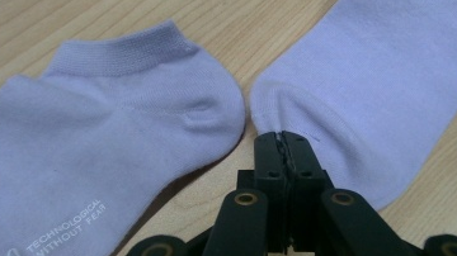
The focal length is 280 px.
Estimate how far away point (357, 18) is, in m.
0.14
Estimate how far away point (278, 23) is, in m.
0.15
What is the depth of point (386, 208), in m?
0.11
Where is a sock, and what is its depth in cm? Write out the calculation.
Position in the image: (127, 117)
Edges: (12, 78), (136, 217)
Size in the image = sqrt((136 - 12)^2 + (217 - 78)^2) = 186 px
Actual size ≈ 8.0 cm
Depth = focal length * actual size / size in the image = 280 * 8.0 / 186 = 12.0 cm
